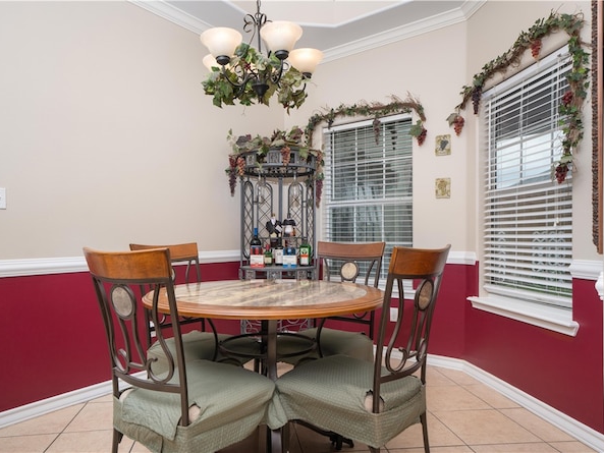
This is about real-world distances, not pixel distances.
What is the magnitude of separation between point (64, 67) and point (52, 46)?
13 cm

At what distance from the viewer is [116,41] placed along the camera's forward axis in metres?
2.71

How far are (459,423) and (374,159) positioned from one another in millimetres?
2235

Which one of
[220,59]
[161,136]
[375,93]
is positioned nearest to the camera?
[220,59]

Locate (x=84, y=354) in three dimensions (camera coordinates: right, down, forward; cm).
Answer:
(-138, 81, 248)

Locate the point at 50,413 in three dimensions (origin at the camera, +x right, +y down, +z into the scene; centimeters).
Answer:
(-147, 109, 229)

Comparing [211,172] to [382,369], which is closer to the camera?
[382,369]

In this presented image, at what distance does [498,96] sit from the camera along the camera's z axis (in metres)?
2.83

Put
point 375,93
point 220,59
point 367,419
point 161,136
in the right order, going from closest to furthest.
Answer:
point 367,419 → point 220,59 → point 161,136 → point 375,93

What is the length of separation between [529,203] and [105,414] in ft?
9.51

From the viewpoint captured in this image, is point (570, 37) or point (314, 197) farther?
point (314, 197)

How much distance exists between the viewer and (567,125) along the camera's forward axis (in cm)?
214

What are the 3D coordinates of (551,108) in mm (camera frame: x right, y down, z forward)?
(1483, -703, 2350)

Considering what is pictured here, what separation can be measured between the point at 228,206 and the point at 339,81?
1569 mm

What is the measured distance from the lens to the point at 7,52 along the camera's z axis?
2198mm

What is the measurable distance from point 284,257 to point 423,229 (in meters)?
1.17

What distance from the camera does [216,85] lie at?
6.48 feet

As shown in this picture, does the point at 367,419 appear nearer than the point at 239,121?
Yes

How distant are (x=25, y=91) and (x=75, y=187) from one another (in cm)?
60

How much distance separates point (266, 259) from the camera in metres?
3.27

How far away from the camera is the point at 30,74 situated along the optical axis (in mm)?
2287

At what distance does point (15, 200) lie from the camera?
2.22 m

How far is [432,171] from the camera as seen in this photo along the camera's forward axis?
3243 millimetres
